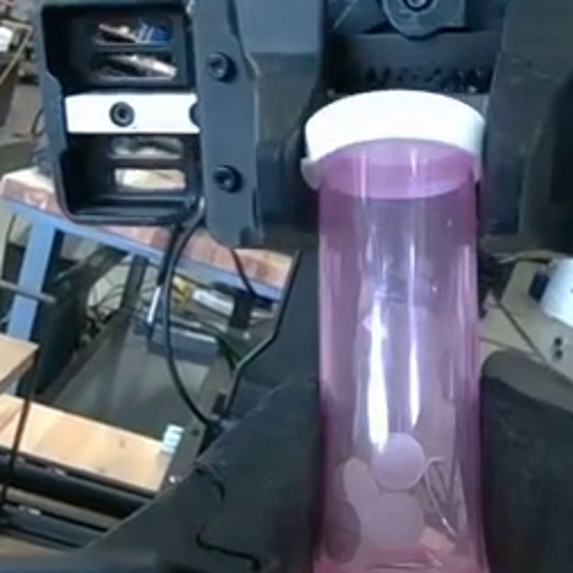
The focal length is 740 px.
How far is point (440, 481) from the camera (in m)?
0.09
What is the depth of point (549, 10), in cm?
15.2
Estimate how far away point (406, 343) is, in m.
0.10
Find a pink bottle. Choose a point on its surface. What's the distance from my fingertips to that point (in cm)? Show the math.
Where the fingertips would meet: at (408, 413), depth ~ 11.0 cm
Pink bottle: at (397, 349), depth ~ 9.8 cm
Ahead = object depth - fingertip depth = 9.8 - 11.0 = -1.2 cm
Right of the fingertips ~ -0.2 cm
Down from the fingertips ~ -1.0 cm
Distance = sqrt(ahead**2 + right**2 + down**2) = sqrt((-1.2)**2 + (-0.2)**2 + (-1.0)**2) = 1.6 cm
